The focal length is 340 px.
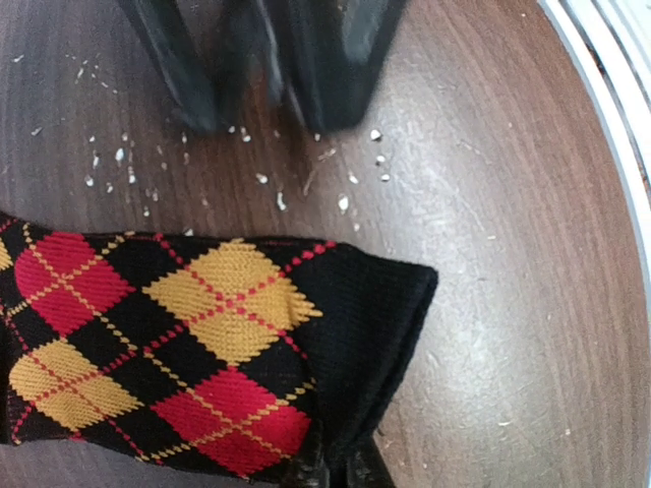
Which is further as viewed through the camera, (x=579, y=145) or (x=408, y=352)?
(x=579, y=145)

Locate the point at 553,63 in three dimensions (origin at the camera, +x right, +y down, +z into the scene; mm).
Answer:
(93, -81, 109)

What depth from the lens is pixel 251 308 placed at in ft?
0.303

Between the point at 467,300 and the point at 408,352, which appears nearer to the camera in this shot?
the point at 408,352

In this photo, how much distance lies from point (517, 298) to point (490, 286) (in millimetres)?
11

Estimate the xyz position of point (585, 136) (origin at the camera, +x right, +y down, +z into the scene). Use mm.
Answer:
(101, -47, 107)

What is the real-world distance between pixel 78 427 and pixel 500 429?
14.8cm

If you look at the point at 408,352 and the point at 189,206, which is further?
the point at 189,206

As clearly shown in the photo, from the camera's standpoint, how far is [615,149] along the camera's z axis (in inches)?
4.24

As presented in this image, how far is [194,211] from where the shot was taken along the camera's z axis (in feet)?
0.326

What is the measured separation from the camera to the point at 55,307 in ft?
0.290

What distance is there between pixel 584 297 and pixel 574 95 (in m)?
0.083

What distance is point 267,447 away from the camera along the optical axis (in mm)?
90

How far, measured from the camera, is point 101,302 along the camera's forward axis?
0.090m

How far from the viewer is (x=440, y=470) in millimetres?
98

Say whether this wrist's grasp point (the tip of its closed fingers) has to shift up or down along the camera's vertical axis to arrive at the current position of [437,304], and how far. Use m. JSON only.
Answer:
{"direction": "up", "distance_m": 0.038}

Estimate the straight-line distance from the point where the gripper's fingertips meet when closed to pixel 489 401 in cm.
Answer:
5.2

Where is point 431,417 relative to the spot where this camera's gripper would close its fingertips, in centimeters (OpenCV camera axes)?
(3.0, -0.1, 0.6)

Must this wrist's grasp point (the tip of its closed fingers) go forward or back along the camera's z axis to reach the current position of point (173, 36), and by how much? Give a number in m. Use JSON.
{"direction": "back", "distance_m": 0.020}

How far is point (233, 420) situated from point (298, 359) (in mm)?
28

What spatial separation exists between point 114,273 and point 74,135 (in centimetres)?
6.0

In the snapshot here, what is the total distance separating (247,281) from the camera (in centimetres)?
9.3

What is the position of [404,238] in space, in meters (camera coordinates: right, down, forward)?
(0.021, -0.005, 0.102)

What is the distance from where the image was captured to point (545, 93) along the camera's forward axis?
10.8 cm

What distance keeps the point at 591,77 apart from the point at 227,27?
0.508 ft
